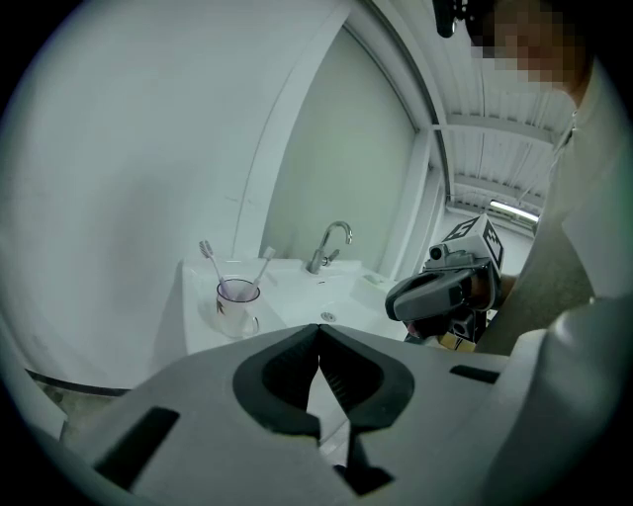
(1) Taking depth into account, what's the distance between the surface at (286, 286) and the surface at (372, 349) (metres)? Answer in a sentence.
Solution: The distance of the surface at (286, 286) from the surface at (372, 349) is about 0.484 m.
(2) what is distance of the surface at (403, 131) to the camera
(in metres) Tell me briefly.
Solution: The depth of the surface at (403, 131) is 1.254 m.
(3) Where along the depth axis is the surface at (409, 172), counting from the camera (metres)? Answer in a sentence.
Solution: In this image, the depth of the surface at (409, 172) is roughly 1.572 m.
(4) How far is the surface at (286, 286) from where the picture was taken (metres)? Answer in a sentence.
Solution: The camera sees the surface at (286, 286) at a depth of 0.520 m.
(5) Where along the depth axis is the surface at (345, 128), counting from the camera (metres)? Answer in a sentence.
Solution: The camera's distance to the surface at (345, 128) comes out to 0.777 m.
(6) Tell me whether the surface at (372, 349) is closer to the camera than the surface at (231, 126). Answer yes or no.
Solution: yes
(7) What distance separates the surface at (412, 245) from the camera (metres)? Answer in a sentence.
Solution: From the lens, the surface at (412, 245) is about 2.445 m away.
